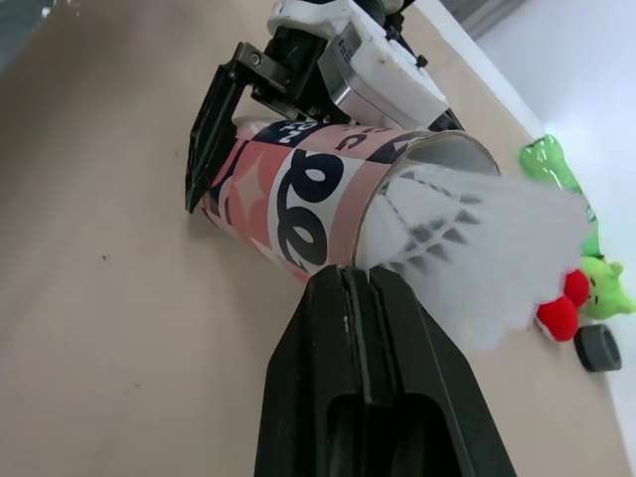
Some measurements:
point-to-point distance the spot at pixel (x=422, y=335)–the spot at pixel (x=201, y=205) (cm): 17.2
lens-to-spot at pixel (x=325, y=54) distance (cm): 16.0
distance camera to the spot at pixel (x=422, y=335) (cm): 6.7
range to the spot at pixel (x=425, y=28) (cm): 56.5
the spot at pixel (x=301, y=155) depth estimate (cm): 13.0
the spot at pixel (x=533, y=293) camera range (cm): 10.9
